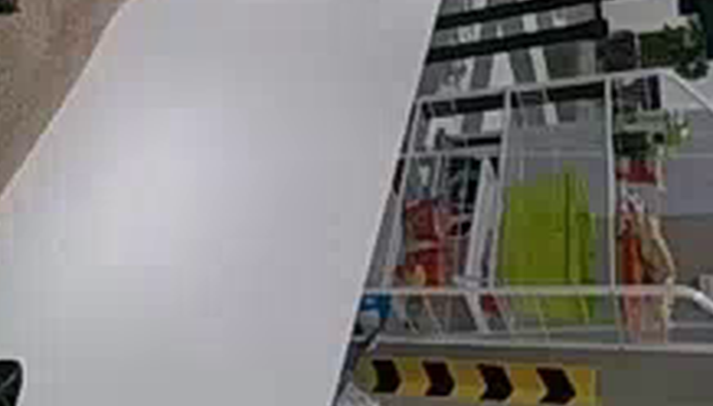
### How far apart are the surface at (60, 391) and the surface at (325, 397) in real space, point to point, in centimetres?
Roughly 27.2 centimetres in a straight line.

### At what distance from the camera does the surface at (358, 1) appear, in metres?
0.675 metres.

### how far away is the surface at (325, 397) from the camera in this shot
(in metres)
Roughly 0.557 metres from the viewpoint.

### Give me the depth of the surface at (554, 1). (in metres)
Looks like 2.335 metres.

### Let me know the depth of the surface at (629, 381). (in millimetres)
About 2188 millimetres from the camera.

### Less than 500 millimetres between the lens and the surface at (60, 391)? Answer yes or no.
yes

